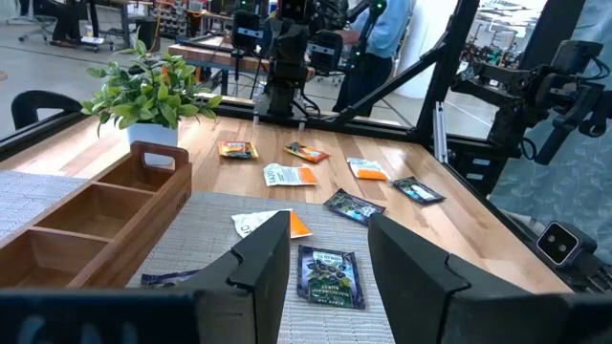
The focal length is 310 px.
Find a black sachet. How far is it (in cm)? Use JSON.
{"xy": [331, 275], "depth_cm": 31.8}
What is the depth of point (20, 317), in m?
0.034
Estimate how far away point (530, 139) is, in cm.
84.1
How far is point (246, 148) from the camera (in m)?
0.571
